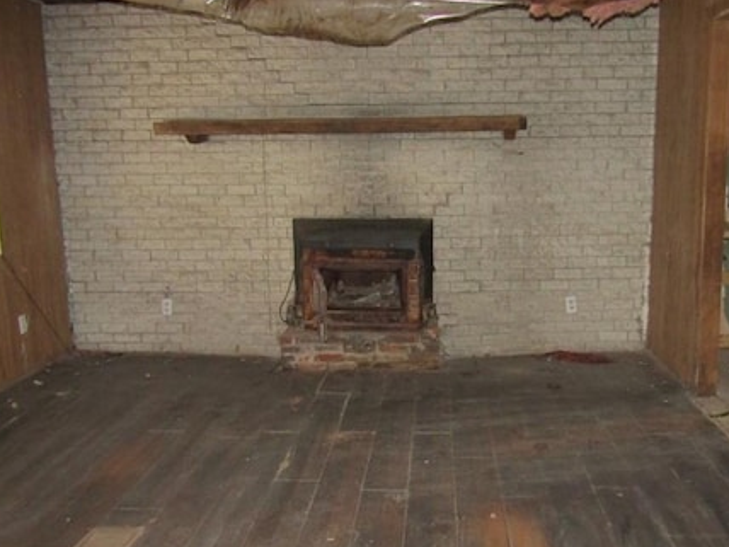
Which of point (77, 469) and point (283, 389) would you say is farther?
point (283, 389)

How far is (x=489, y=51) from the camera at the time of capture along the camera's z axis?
4.83m

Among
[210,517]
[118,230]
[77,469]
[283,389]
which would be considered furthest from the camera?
[118,230]

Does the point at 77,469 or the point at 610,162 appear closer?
the point at 77,469

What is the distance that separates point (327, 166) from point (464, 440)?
234cm

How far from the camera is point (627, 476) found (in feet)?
9.99

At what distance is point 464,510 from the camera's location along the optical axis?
283cm

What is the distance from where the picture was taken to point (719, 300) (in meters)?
3.90

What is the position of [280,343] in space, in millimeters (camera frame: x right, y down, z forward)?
(-587, 494, 4919)

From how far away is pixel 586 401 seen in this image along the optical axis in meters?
4.01

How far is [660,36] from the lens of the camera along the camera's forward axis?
4.65 meters

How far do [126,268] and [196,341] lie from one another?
0.75 m

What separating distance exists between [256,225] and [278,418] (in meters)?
1.68

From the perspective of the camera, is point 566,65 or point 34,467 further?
point 566,65

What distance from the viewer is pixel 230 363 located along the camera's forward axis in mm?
5068

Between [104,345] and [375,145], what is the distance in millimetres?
2557

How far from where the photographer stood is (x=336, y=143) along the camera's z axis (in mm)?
5009

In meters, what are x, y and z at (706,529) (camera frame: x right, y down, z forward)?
(1.33, 0.99, 2.58)

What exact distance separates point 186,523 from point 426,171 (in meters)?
2.99

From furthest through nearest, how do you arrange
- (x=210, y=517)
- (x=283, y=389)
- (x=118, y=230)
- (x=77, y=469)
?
(x=118, y=230) > (x=283, y=389) > (x=77, y=469) > (x=210, y=517)

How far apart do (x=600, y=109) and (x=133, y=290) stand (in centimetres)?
366

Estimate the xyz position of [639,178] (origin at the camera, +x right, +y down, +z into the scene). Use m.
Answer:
(1.96, -0.68, 4.83)

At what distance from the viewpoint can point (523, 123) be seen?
15.2 feet
